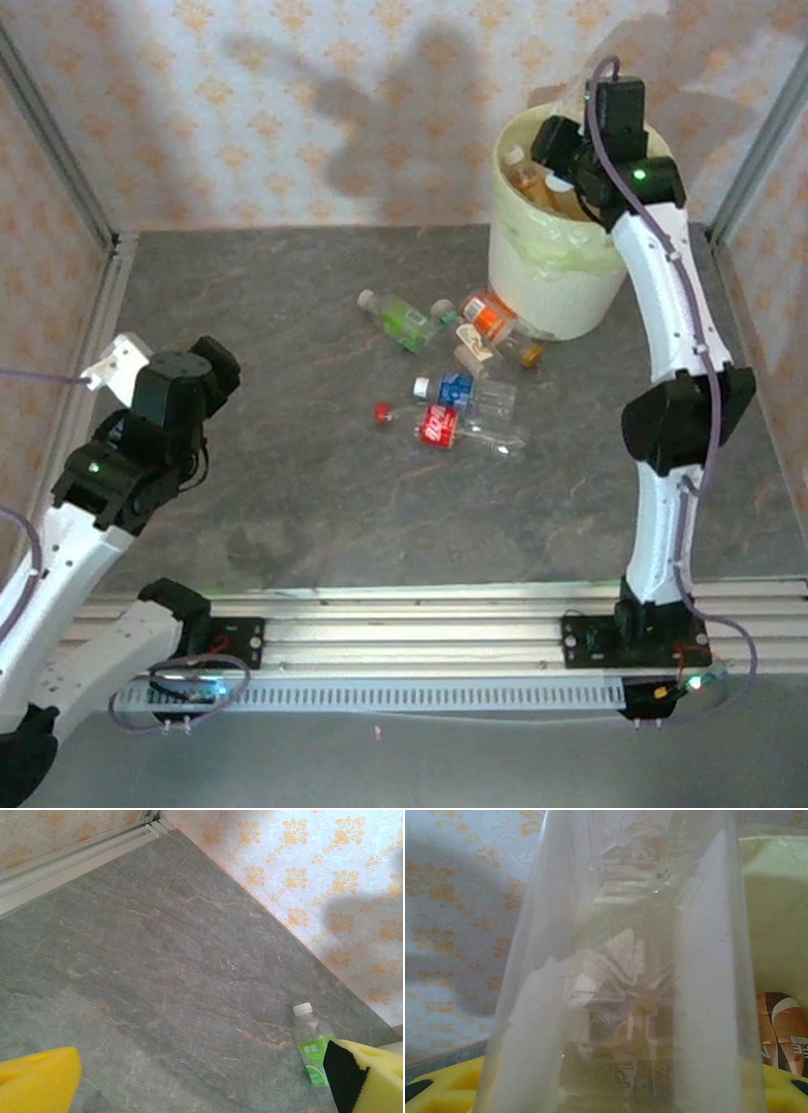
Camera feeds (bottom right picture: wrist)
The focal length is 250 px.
How far ahead of the fingertips is the brown label seen at (783, 1027), measured along the gripper's pointing direction?
[A] 0.027 m
[B] 0.057 m
[C] 0.119 m
=> [C]
Is the brown label seen at (783, 1027) left or right of the robot hand?
[A] right
[B] left
=> [A]
